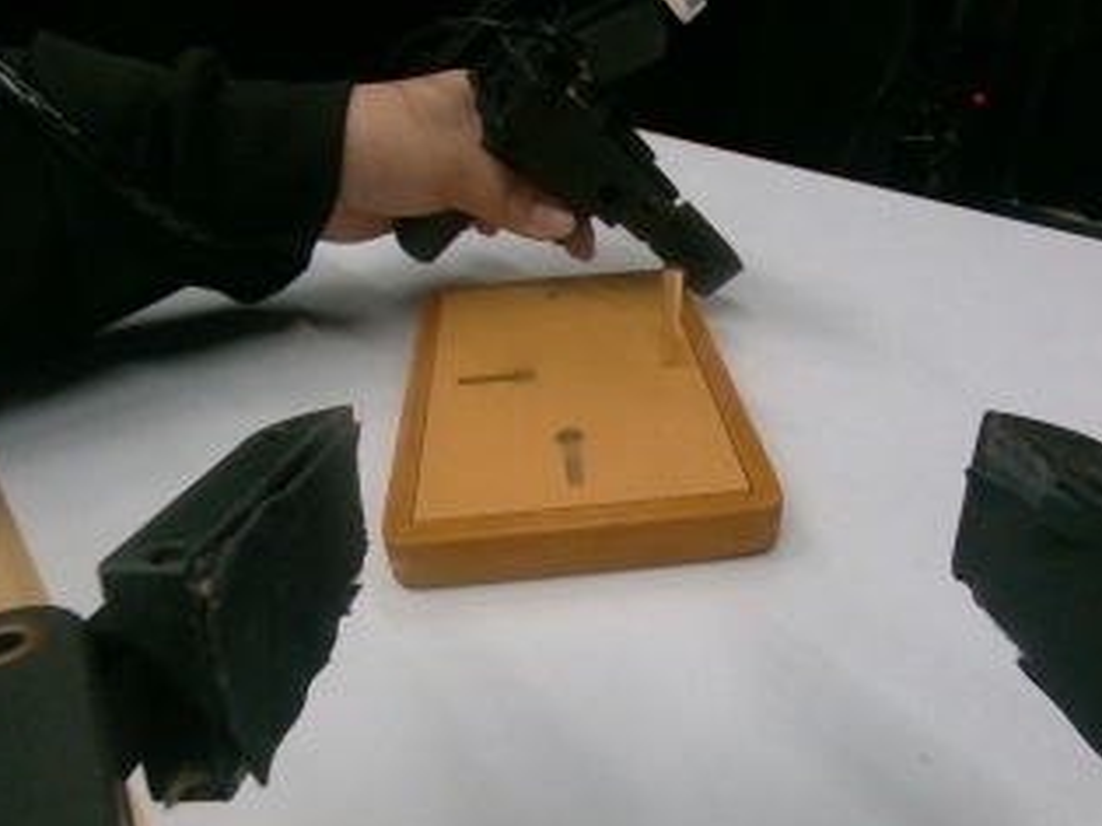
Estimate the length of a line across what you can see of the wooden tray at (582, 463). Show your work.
Real size: about 12.4 cm
Edges: (397, 442), (745, 406)
Apparent size = sqrt((745 - 397)^2 + (442 - 406)^2) = 350 px
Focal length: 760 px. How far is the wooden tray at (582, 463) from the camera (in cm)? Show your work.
Depth = focal length * real size / apparent size = 760 * 12.4 / 350 = 26.9 cm
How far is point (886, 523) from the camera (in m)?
0.248
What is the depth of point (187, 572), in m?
0.062
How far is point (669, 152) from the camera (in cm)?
59.9
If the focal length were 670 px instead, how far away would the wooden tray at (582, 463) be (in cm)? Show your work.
Depth = focal length * real size / apparent size = 670 * 12.4 / 350 = 23.7 cm
